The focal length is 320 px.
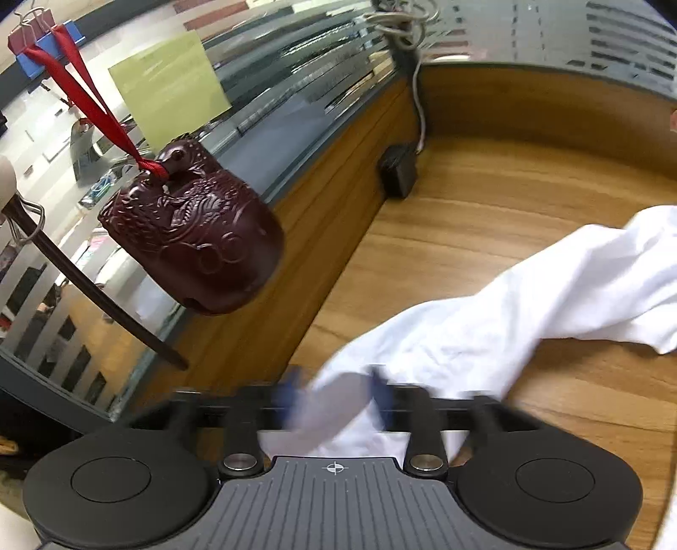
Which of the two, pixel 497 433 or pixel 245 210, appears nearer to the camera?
pixel 497 433

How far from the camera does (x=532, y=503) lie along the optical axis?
1.55 inches

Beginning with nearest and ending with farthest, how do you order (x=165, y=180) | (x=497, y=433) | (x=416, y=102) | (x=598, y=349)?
(x=497, y=433)
(x=165, y=180)
(x=598, y=349)
(x=416, y=102)

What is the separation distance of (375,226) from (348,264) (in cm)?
6.2

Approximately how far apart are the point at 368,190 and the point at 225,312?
25.2 centimetres

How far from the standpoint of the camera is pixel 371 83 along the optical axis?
342 mm

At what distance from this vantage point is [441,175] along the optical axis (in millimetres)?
388

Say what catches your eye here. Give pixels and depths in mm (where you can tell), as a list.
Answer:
- desk [486,203]: 336 mm
- black adapter [397,169]: 349 mm
- carved dark red pendant [194,237]: 136 mm
- white cable [418,106]

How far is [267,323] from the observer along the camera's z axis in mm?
265

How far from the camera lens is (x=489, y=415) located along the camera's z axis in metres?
0.075

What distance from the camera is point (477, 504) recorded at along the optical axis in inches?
1.69

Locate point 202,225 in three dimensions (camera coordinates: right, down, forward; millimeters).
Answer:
(-64, -30, 138)

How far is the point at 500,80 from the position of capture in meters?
0.328

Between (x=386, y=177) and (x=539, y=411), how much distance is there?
30.3 cm

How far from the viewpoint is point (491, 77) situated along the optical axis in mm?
332

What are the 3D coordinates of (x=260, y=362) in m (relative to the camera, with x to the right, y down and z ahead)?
(-0.067, 0.064, 0.265)

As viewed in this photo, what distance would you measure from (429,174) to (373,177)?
9.3cm
